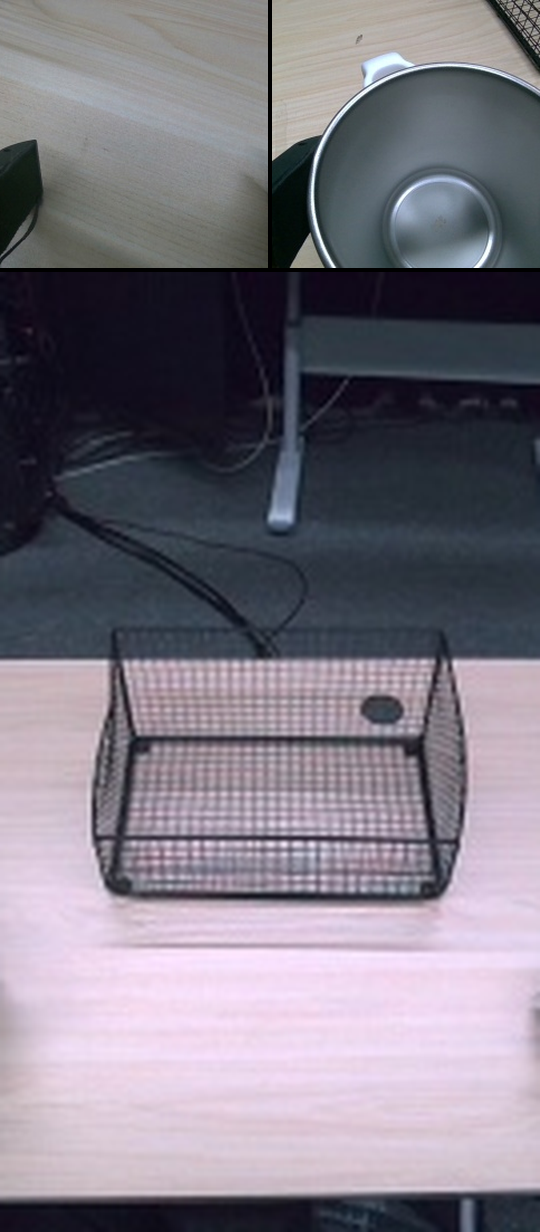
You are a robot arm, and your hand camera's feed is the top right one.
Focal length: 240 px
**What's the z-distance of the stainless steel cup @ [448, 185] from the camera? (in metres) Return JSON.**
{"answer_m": 0.109}

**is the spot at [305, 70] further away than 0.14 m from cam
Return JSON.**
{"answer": true}

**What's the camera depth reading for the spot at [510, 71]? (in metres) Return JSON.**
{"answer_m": 0.220}

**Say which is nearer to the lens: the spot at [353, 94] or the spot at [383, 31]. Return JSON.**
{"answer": "spot at [353, 94]"}

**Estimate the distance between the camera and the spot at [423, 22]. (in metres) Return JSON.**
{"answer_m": 0.272}

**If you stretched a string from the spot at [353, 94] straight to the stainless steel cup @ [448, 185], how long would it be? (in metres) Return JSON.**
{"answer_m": 0.147}

